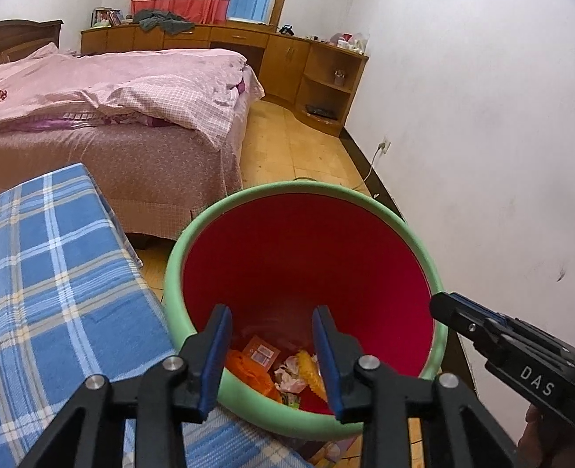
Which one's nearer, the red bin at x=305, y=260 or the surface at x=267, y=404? the surface at x=267, y=404
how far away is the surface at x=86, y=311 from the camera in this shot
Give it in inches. The surface at x=86, y=311 sits about 5.9 in away.
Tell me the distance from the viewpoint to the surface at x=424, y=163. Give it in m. 1.161 m from the camera.
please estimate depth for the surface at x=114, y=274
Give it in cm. Estimated at 17.9 cm.
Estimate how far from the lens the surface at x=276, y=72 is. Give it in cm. I'd say 248.0 cm.
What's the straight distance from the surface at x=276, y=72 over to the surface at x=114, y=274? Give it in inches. Looks like 113.2 in.
